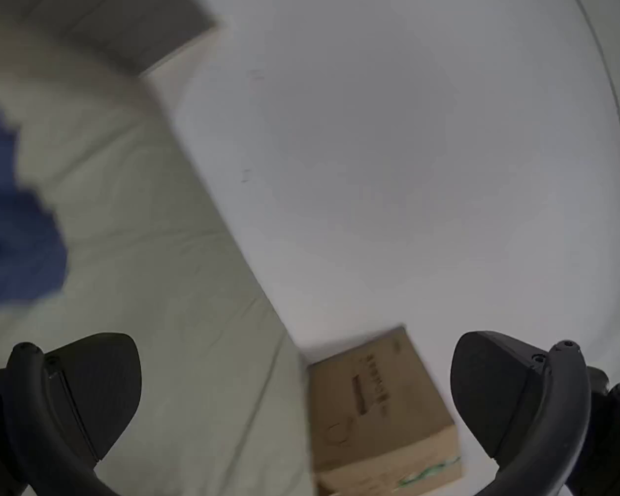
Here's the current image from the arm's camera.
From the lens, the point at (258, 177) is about 102 cm away.
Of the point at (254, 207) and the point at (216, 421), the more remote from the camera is the point at (254, 207).
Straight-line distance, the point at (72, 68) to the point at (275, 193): 80 cm.
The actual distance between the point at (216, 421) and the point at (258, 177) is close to 82 cm.
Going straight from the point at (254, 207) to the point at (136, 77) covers 64 cm.
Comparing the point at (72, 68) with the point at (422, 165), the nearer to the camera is the point at (72, 68).
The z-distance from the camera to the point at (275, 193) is 105 cm.
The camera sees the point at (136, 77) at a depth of 66 cm.
